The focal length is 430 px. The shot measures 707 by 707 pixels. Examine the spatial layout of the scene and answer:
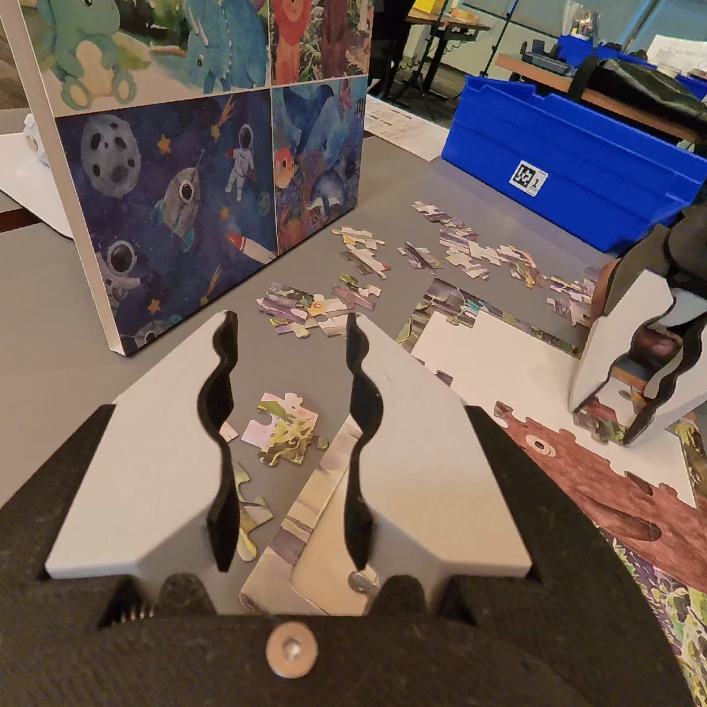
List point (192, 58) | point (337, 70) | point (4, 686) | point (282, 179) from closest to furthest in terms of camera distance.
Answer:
point (4, 686) < point (192, 58) < point (282, 179) < point (337, 70)

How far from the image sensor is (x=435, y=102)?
422.6cm

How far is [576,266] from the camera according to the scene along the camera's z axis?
19.93 inches

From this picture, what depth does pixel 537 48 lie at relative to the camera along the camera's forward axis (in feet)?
5.969

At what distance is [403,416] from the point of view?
93mm

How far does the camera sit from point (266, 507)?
0.181m

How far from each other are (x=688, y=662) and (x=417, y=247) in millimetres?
329

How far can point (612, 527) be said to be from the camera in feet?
0.801

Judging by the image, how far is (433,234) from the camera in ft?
1.478

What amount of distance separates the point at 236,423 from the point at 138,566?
15.0cm

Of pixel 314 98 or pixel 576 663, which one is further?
pixel 314 98

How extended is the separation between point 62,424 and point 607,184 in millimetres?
597

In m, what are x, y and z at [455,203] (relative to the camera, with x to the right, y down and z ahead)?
(0.118, -0.180, 0.537)

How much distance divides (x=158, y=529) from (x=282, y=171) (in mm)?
281

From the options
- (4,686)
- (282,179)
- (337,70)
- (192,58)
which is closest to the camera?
(4,686)

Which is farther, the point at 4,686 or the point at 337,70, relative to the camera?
the point at 337,70

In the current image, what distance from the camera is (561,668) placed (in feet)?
0.181

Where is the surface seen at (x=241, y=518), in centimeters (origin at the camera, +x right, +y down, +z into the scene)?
(-4.8, 7.0, 17.4)

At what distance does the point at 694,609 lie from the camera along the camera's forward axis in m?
0.224

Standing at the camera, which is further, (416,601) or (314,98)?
(314,98)

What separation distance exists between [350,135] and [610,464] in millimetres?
319

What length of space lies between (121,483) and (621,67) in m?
1.869

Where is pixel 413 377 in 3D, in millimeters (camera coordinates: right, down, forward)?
(14, 6, 106)
